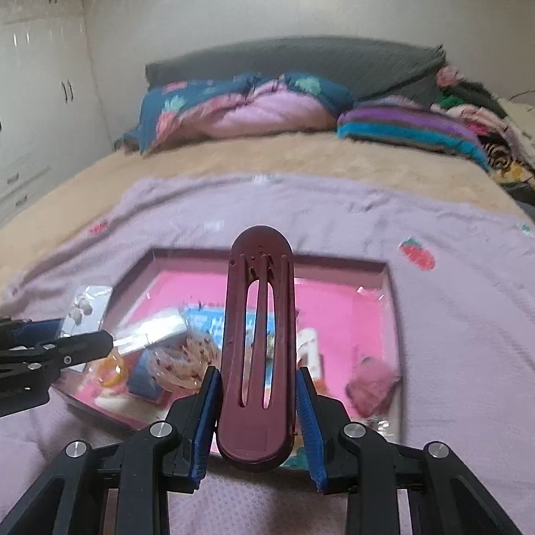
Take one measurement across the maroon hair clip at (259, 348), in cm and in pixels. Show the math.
Actual size ≈ 2.9 cm
Opposite edges: (223, 346), (295, 350)
Apparent size = √((295 − 223)² + (350 − 346)²) = 72 px
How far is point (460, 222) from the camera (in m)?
0.404
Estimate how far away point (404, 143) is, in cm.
83.4
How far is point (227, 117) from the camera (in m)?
1.020
